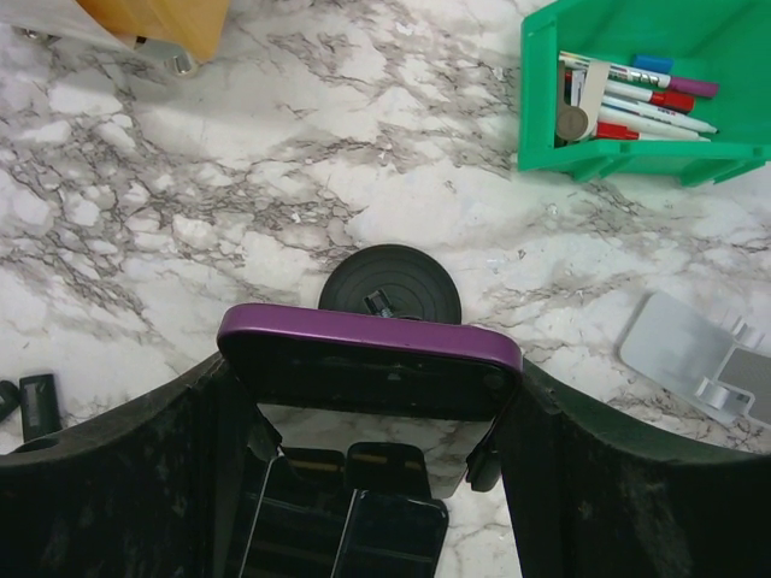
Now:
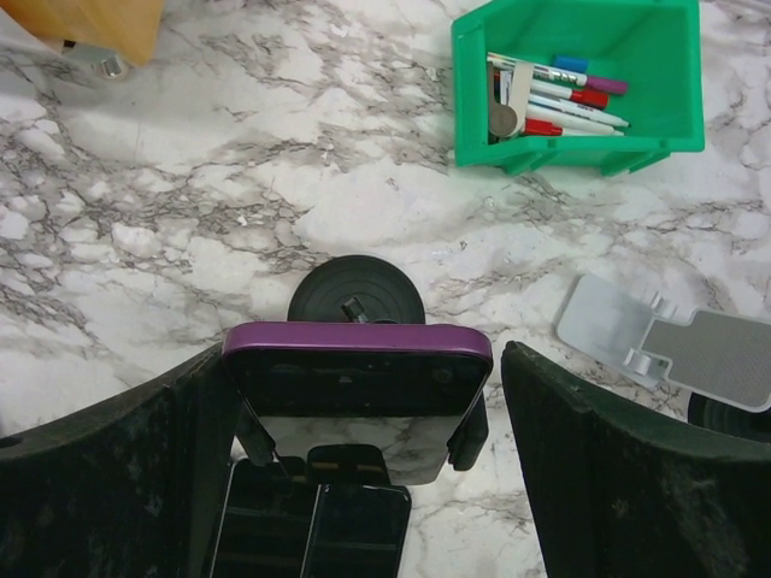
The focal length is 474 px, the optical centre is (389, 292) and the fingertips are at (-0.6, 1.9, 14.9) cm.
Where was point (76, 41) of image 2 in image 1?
[147, 37]
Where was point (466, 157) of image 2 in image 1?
[530, 160]
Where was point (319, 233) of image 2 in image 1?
[372, 233]
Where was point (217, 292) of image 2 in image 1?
[267, 287]
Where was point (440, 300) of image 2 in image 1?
[493, 310]
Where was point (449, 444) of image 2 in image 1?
[468, 461]
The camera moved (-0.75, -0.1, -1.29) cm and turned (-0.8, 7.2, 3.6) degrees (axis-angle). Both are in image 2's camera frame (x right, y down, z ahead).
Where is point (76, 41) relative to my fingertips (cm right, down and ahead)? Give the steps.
Match in image 1: (147, 37)
Lens distortion: small
With the camera's turn undone = (147, 37) rotated by (0.8, -7.2, -3.6) degrees = (46, 27)
Disparity in x = 46 - 76 = -30 px
Pixels from centre = 46 - 389 = -343 px
Depth = (focal length * move right - pixels from centre * move ahead) / disparity = (474 * (-0.75) - (-343) * (-1.29)) / (-30) = (-355.5 - 442.47) / (-30) = -797.97 / (-30) = 26.6 cm
Right of the camera ≈ -17.8 cm
Down from the camera ≈ -14.3 cm
Offset = (right, down, depth) - fingertips = (-17.8, -14.3, 26.6) - (-0.6, 1.9, 14.9) = (-17.2, -16.2, 11.7) cm
Would the fingertips close on that exact spot? no
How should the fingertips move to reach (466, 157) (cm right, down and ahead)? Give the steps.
Match in image 1: (530, 160)
Lens distortion: small
With the camera's turn undone = (530, 160) rotated by (0.8, -7.2, -3.6) degrees = (459, 150)
Disparity in x = 459 - 466 = -7 px, too small to triangulate
Depth by eye ≈ 37.3 cm
Right of the camera = (x - centre x) * depth / focal length = (466 - 389) * 37.3 / 474 = 6.1 cm
Down from the camera = (y - centre y) * depth / focal length = (157 - 292) * 37.3 / 474 = -10.6 cm
Offset = (right, down, depth) - fingertips = (6.1, -10.6, 37.3) - (-0.6, 1.9, 14.9) = (6.7, -12.5, 22.4) cm
Would the fingertips close on that exact spot? no
